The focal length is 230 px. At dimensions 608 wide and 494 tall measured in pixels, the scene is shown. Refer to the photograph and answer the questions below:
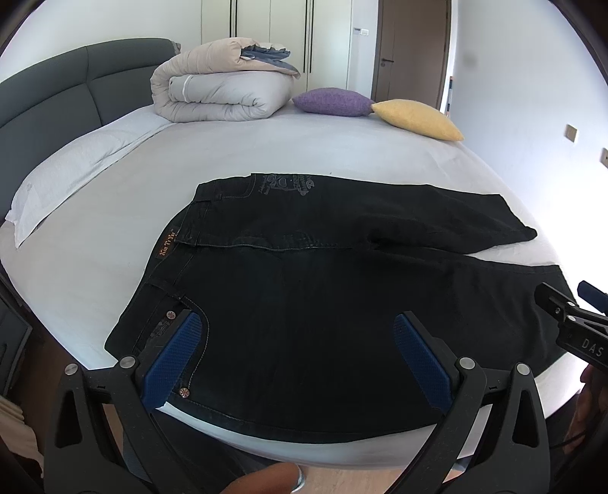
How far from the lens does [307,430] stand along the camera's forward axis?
0.151 metres

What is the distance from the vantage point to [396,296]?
0.823ft

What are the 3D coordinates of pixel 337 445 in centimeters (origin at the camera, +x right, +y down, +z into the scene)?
(3.2, 16.9, 14.3)

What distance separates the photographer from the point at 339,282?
270mm

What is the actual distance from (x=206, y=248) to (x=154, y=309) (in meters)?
0.113

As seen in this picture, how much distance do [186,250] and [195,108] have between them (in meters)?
0.826

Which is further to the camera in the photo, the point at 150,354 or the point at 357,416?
the point at 357,416

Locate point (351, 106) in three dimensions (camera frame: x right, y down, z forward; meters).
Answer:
(0.216, -0.591, 0.820)

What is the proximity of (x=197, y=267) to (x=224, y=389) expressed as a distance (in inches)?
6.22

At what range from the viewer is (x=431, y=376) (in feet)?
0.201

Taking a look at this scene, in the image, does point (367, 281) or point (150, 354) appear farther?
point (367, 281)

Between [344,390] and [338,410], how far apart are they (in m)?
0.020

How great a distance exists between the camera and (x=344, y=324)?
0.230 meters

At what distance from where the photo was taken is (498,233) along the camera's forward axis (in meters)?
0.330

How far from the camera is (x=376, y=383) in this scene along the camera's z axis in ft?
0.584

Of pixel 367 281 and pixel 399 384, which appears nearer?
pixel 399 384

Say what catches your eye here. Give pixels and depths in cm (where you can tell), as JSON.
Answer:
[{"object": "grey headboard", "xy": [57, 95]}, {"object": "rolled duvet", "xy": [220, 87], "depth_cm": 69.9}, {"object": "yellow cushion", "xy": [418, 118]}, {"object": "purple cushion", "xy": [334, 101], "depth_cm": 81.7}, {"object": "bed", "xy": [266, 152]}]

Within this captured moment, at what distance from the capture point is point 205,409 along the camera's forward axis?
0.515ft
